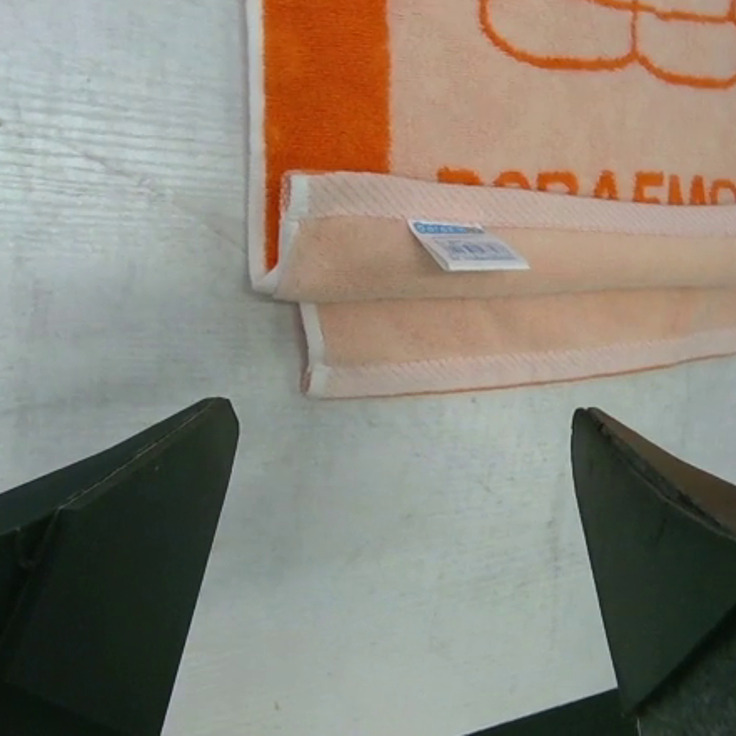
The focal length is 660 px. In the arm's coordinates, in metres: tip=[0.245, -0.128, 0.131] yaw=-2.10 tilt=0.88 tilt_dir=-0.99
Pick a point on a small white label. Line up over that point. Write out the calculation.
Small white label: at (469, 246)
Going straight down, the gripper lands at: (266, 352)
Error right in the picture ≈ 0.069 m
Error up in the picture ≈ 0.042 m
Picture right, in the arm's axes = (cos(yaw), sin(yaw)) = (cos(-2.10), sin(-2.10)) = (-0.505, -0.863)
Picture up, in the arm's axes = (-sin(yaw), cos(yaw)) = (0.863, -0.505)
Move = error right × picture right + error up × picture up = 0.069 × (-0.505, -0.863) + 0.042 × (0.863, -0.505) = (0.001, -0.081) m
New position = tip + move = (0.245, -0.128) + (0.001, -0.081) = (0.246, -0.209) m
Length of the move = √(0.001² + (-0.081)²) = 0.081 m
Lined up before moving (within 0.02 m)? 0.081 ≥ 0.02, so no
